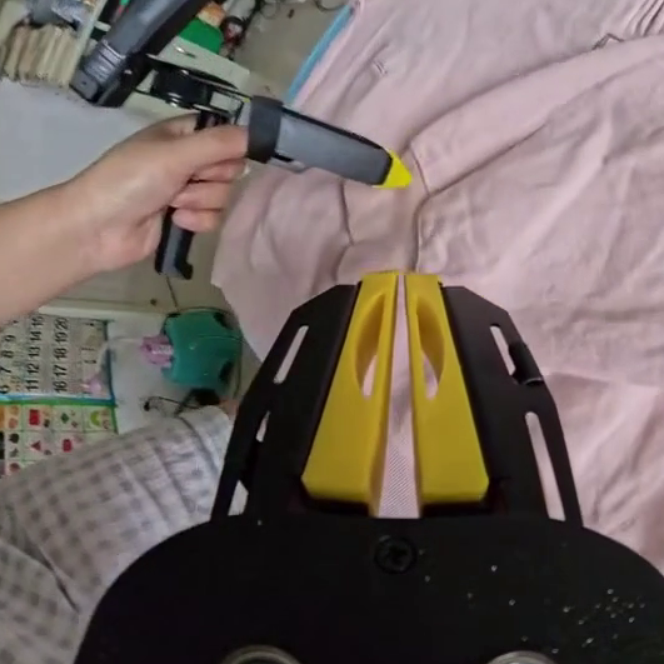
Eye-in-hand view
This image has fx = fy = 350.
| the point at x=658, y=464 depth (from camera) | 14.1 cm |
| the point at x=658, y=464 / the point at x=662, y=489 distance | 1.7 cm |
| the point at x=568, y=180 depth (from camera) | 17.0 cm |
| measured distance the point at x=568, y=180 to the point at x=623, y=166 | 3.8 cm |
